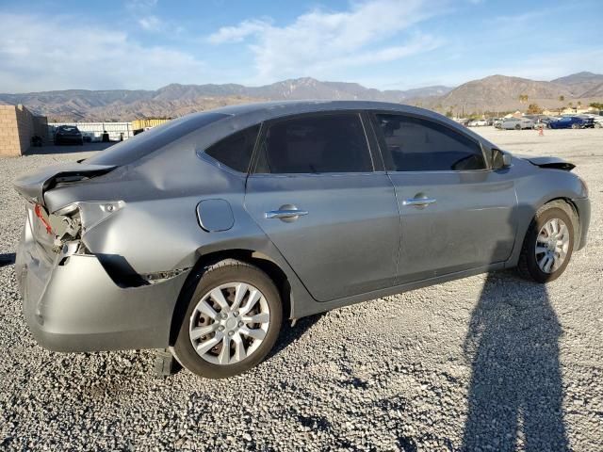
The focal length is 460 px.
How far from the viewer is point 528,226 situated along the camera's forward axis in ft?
13.3

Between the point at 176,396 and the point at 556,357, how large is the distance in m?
2.44

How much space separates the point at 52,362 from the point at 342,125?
2.59 m

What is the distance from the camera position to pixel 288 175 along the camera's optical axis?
9.80ft

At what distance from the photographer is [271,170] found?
9.70ft

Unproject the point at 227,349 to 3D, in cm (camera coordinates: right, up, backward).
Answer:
(-45, -76, -282)

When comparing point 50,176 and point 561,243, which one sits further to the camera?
point 561,243

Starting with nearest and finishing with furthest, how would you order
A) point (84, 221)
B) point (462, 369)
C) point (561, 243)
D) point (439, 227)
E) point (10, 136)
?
point (84, 221)
point (462, 369)
point (439, 227)
point (561, 243)
point (10, 136)

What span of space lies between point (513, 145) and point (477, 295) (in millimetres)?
22436

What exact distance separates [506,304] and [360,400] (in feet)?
6.19

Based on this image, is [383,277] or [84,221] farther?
[383,277]

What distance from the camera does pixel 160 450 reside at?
228cm

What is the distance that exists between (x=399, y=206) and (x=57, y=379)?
2.53 meters

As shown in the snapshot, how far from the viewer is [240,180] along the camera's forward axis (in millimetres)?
2826

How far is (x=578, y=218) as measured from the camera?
14.6ft

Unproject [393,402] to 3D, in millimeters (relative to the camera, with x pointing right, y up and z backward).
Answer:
(524, -1007, -2621)

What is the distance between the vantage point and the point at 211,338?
9.16ft

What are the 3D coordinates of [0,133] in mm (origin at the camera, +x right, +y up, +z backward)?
(-17277, 5326, -26391)

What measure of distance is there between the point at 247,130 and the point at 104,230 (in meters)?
1.09

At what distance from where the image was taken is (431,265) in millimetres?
3559

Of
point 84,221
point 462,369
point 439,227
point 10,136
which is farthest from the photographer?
point 10,136

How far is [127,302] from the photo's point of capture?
2486mm

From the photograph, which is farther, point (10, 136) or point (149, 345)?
point (10, 136)
